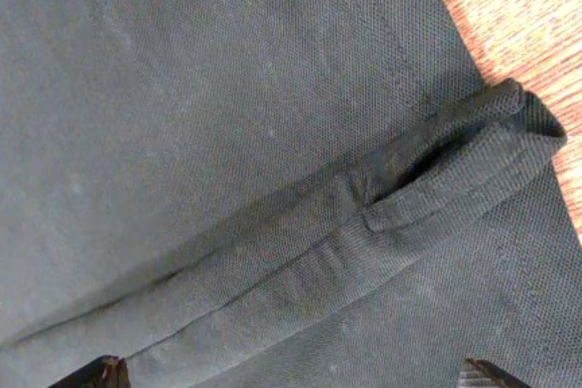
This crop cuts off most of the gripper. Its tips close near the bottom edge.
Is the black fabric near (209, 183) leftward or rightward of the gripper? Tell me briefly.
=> That's left.
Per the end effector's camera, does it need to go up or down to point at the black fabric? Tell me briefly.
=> That's a move up.
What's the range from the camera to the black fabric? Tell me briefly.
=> 6.5 in from the camera.
